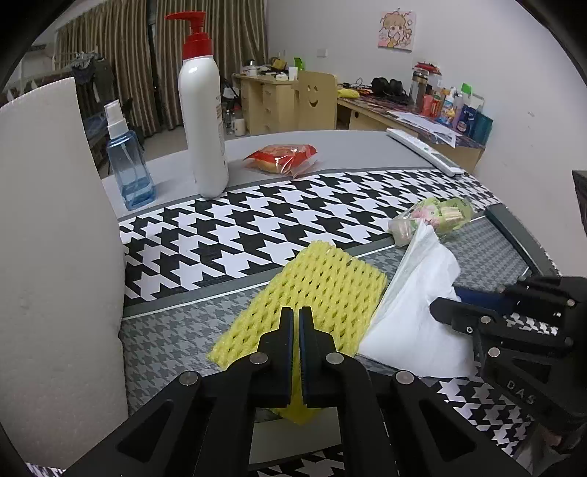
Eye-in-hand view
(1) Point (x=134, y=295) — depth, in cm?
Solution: 13.7 cm
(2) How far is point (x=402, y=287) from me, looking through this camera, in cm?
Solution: 13.9 cm
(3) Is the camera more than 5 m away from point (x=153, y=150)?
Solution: no
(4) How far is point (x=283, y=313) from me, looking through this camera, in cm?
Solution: 11.3 cm
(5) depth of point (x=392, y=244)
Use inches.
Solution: 7.3 in
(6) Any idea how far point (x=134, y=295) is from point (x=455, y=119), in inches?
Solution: 46.6 in
